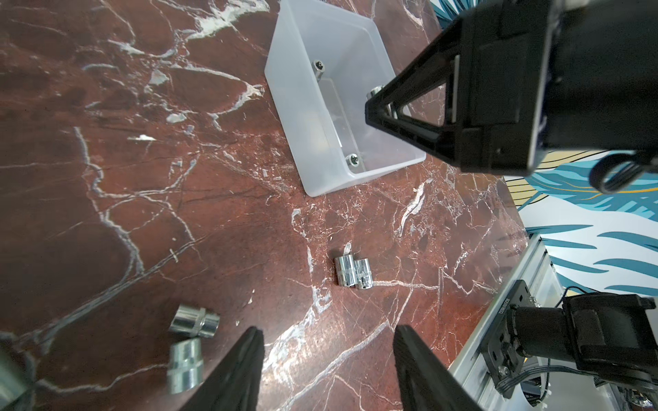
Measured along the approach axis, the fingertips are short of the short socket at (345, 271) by 0.098 m.
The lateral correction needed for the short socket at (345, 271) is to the right.
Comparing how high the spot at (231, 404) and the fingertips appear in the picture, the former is lower.
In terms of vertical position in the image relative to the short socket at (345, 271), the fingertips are further down.
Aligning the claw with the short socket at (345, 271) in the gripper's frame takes 0.016 m right and 0.057 m down.
